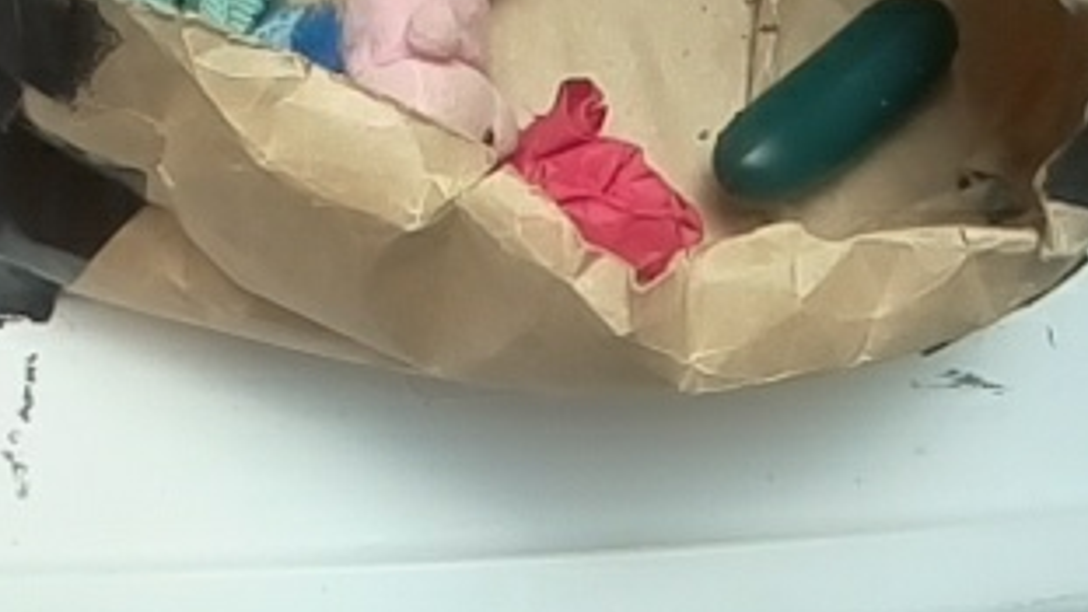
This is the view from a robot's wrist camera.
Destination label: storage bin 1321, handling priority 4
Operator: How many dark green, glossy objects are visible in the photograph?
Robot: There is one dark green, glossy object.
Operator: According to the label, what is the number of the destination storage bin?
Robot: The destination storage bin is number 1321.
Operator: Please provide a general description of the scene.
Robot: A crumpled brown paper container rests on a white surface that bears some dark marks. Inside it are a smooth dark green item, a wrinkled red item and a soft-looking pink item, with blue and teal material partly visible at the upper left.
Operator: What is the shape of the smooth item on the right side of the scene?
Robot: An elongated cylinder with rounded ends
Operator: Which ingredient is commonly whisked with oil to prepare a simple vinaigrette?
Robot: Vinegar
Operator: Please, the length of the pickle near x=837, y=96?
Robot: 2.8 inches
Operator: How wide does the pickle near x=837, y=96 measure?
Robot: 1.1 inches
